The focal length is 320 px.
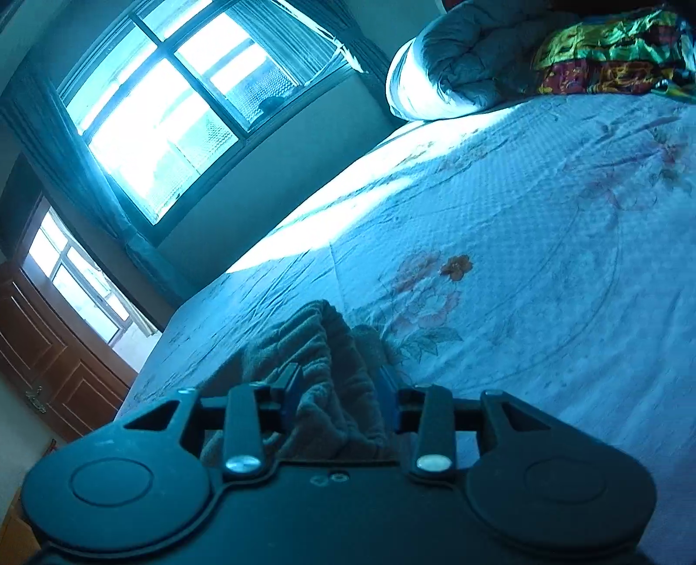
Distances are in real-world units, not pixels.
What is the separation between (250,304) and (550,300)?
53.2 centimetres

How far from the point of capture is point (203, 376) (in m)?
0.510

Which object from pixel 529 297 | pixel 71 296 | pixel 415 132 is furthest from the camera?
pixel 71 296

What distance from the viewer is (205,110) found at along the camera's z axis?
1.599 metres

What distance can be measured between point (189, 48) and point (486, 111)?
1899 millimetres

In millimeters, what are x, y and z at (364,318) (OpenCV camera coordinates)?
(22, 22, 310)

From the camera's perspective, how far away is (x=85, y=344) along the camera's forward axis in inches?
77.59

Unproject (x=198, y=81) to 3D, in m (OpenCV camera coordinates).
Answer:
(-0.833, -1.254, 1.452)

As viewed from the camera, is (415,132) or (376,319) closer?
(376,319)

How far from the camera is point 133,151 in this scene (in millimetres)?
1638

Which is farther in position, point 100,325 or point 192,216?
point 100,325

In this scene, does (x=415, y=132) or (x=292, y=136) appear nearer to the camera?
(x=415, y=132)

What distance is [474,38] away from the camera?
53.2 centimetres

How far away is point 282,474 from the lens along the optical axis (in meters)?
0.054

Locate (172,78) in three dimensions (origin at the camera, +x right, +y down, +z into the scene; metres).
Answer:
(-1.031, -1.333, 1.440)

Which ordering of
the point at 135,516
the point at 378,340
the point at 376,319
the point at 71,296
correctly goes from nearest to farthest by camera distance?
the point at 135,516 < the point at 378,340 < the point at 376,319 < the point at 71,296

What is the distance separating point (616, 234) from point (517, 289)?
0.087m

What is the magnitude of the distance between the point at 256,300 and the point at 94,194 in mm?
1642

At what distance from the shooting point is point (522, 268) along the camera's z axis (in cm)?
20.8

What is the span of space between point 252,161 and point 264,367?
1.658 m

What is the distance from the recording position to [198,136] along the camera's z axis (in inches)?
65.85

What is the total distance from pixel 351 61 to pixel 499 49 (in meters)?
1.184

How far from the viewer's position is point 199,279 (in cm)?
181.0
